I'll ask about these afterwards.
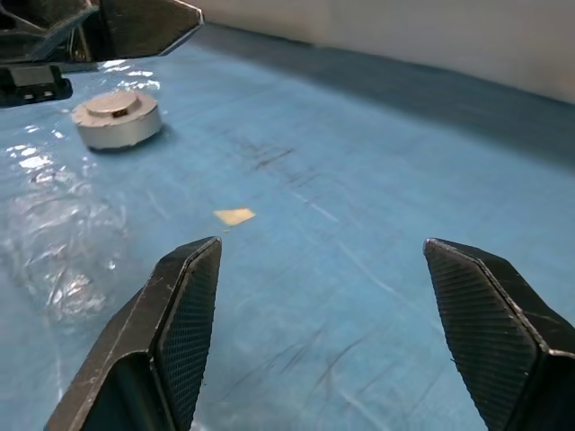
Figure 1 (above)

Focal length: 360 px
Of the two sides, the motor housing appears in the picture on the left.
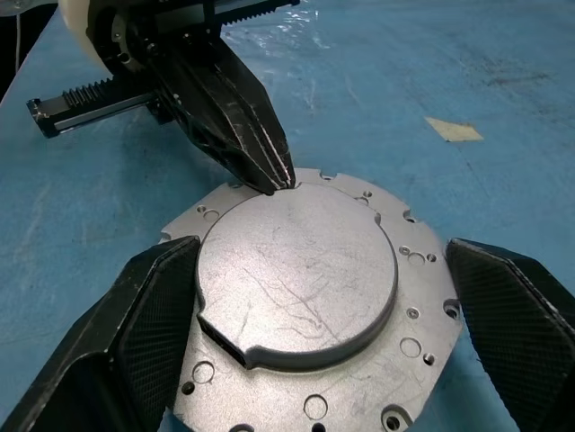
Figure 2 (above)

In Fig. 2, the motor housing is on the right.
